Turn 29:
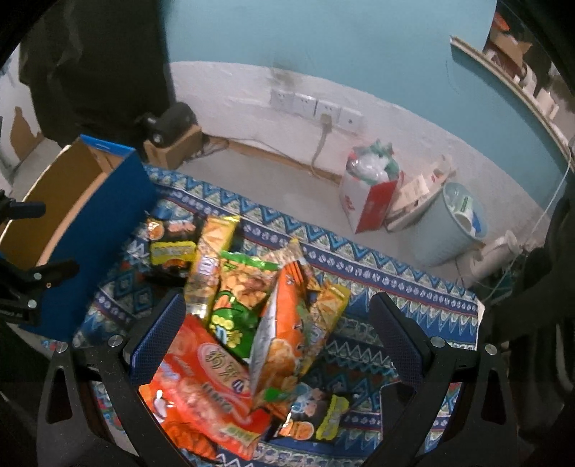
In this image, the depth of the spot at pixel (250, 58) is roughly 60.0 centimeters.
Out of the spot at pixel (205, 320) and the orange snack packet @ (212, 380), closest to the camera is the orange snack packet @ (212, 380).
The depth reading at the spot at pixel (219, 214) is 33.1 centimeters.
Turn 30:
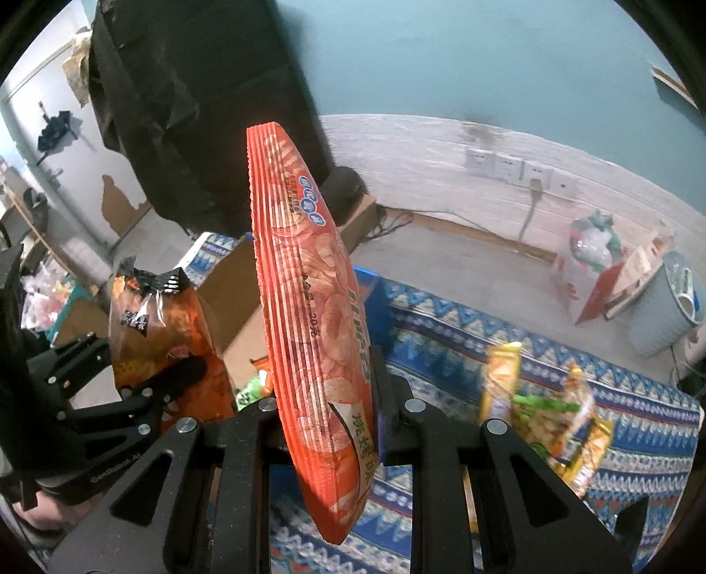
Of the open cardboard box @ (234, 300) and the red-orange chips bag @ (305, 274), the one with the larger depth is the open cardboard box.
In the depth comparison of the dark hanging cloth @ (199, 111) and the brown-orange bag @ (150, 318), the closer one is the brown-orange bag.
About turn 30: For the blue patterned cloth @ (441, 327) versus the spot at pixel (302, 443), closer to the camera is the spot at pixel (302, 443).
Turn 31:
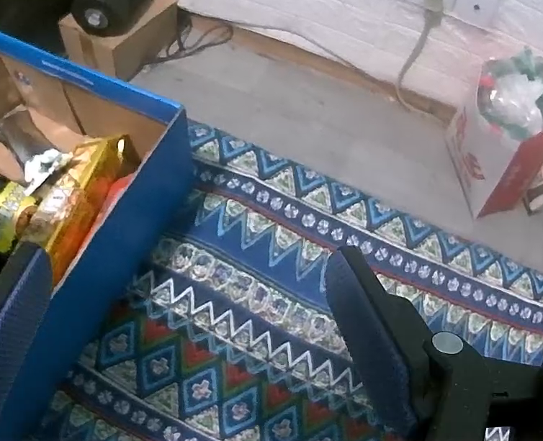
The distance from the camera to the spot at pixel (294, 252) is 37.5 centimeters.
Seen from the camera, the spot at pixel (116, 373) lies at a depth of 30.5 centimeters.
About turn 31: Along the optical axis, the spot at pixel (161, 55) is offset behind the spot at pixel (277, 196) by 57.3 centimeters.
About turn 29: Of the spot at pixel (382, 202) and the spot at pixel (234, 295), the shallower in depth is the spot at pixel (234, 295).
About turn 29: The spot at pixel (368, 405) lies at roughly 21.7 centimeters from the camera.
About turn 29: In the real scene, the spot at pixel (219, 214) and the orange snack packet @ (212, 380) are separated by 23.5 centimeters, point to point.
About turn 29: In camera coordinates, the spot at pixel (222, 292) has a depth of 22.4 centimeters.
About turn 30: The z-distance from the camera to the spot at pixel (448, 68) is 47.8 centimeters.
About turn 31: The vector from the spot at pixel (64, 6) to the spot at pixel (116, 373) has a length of 84.6 centimeters.
